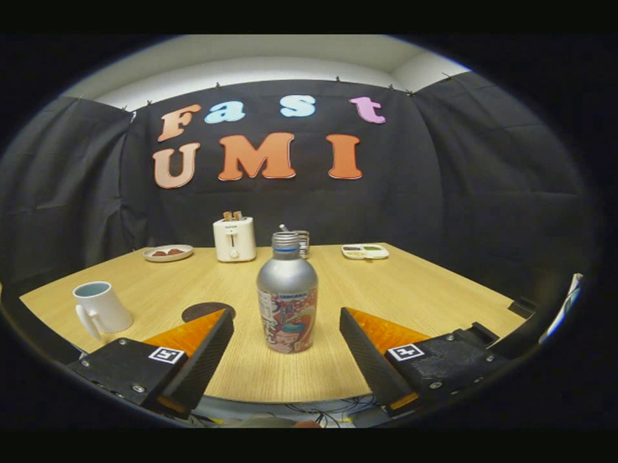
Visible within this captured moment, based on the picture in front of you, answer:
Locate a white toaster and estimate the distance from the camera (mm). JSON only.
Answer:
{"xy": [234, 238], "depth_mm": 593}

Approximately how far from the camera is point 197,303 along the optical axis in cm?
31.2

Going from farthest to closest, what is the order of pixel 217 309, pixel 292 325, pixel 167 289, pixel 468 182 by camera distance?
pixel 468 182
pixel 167 289
pixel 217 309
pixel 292 325

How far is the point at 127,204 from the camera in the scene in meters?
1.01

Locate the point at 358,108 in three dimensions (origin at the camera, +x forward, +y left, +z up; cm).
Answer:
(89.4, -27.1, 82.3)

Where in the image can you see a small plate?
(168, 253)

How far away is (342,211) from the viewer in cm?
94.9

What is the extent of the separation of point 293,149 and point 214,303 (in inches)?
34.28

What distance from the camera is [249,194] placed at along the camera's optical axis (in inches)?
37.54

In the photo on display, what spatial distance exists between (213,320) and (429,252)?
1017mm

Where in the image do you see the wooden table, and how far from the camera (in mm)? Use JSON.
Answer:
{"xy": [408, 290], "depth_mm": 359}

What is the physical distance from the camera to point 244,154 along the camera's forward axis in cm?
92.5

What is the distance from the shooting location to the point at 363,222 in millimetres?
956

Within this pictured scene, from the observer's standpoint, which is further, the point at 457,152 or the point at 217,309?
the point at 457,152

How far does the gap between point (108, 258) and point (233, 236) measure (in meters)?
1.05

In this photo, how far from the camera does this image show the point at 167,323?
0.22 meters

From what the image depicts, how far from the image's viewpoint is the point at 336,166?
92.7 cm

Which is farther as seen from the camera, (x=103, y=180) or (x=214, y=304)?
(x=103, y=180)

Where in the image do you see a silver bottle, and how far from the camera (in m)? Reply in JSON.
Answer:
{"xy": [286, 297], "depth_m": 0.168}

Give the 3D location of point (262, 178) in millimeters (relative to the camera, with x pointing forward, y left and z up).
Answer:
(940, 191, 300)

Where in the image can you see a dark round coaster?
[206,310]

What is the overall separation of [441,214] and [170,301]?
1.05 metres

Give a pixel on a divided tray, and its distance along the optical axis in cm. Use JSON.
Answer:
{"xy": [365, 251], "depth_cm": 66.9}
